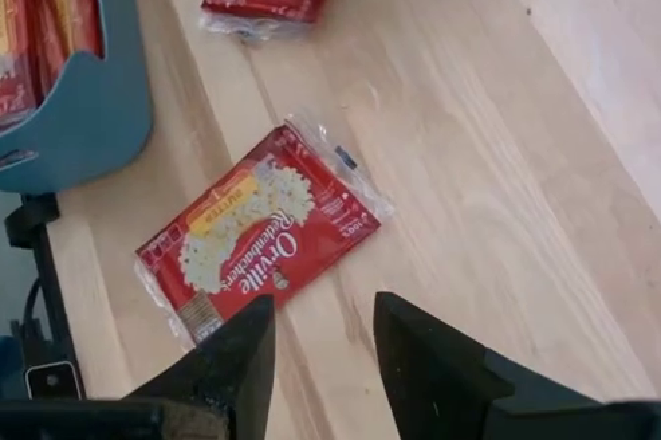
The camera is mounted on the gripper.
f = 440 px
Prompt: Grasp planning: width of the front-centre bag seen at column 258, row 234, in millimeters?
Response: 102

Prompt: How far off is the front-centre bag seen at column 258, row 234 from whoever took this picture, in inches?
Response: 12.3

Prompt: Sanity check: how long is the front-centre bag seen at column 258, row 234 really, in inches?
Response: 6.6

